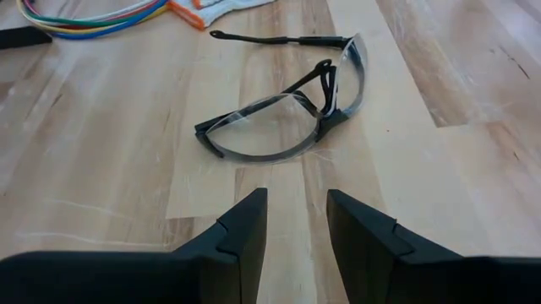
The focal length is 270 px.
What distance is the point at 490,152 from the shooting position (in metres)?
0.166

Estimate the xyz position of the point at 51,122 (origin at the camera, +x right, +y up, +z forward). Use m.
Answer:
(-0.192, 0.028, 0.235)

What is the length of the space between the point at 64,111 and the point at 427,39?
32.2 centimetres

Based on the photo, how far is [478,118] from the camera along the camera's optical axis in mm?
181

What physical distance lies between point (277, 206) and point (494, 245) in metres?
0.115

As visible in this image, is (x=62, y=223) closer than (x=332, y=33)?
Yes

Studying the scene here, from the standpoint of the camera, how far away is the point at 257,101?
21.1 cm

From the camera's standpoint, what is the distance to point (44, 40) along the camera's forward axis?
30.9 cm

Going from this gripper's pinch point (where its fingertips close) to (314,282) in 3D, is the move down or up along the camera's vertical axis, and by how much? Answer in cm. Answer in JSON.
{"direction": "down", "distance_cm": 4.7}

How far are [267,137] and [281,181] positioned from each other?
0.037 m

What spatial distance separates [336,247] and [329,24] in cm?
23.0

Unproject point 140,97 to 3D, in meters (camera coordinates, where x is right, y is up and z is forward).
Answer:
(-0.115, 0.050, 0.237)

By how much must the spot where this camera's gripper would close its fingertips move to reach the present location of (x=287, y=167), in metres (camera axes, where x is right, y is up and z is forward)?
(-0.001, 0.011, 0.070)

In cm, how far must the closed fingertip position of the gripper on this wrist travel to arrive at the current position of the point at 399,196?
8.1

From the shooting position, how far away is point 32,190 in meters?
0.197

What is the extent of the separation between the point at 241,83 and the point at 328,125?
0.289 ft

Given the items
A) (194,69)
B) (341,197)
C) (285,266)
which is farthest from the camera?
(194,69)

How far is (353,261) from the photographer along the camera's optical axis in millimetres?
79

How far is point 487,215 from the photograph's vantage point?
0.147 m

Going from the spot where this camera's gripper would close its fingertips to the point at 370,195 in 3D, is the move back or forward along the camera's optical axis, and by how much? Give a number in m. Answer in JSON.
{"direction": "forward", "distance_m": 0.052}

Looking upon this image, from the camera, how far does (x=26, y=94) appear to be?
262mm

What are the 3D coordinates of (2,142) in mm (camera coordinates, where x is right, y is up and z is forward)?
(-229, 10, 229)

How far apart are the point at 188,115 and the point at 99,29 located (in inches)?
7.39

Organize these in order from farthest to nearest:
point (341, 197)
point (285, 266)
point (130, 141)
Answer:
point (130, 141) → point (285, 266) → point (341, 197)

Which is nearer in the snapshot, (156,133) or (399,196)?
(399,196)

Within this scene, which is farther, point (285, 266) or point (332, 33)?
point (332, 33)

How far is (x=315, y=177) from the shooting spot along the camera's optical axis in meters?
0.173
